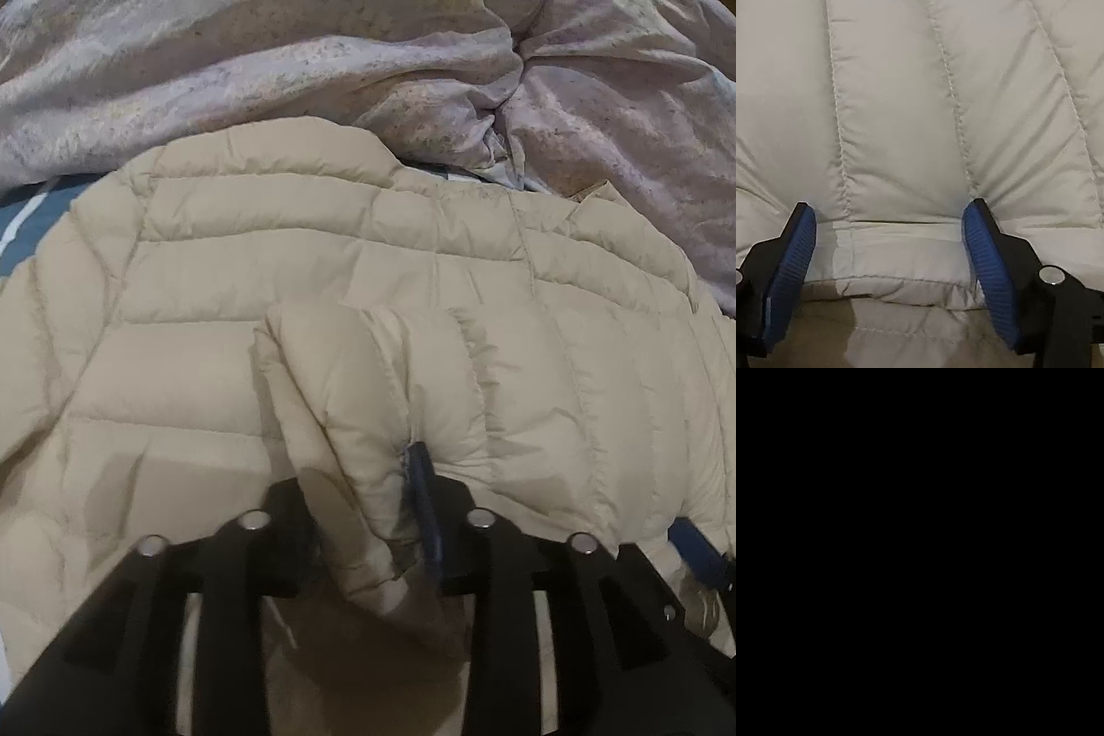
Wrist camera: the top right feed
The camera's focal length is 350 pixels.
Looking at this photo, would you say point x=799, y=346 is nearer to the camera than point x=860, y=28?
yes
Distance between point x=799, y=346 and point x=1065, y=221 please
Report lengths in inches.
3.6 inches
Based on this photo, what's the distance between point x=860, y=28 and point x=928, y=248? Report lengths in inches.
3.6 inches
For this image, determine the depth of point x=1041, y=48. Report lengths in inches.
4.7 inches
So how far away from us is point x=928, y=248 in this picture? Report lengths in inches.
4.2 inches
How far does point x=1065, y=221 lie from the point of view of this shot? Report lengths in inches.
4.1 inches
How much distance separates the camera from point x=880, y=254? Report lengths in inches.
4.2 inches
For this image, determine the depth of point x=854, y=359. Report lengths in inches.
3.6 inches
